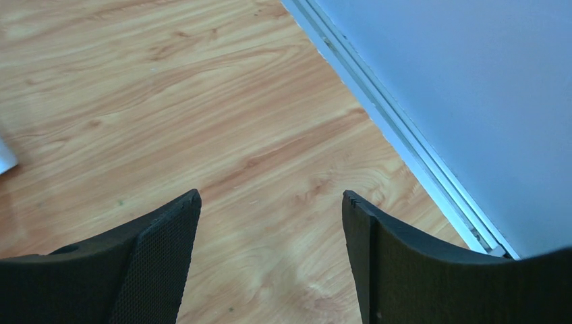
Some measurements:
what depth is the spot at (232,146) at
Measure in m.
0.296 m
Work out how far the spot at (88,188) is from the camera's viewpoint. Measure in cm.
26.2 cm
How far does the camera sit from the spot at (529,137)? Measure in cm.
27.7 cm
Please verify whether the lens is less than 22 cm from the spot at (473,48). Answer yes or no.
No
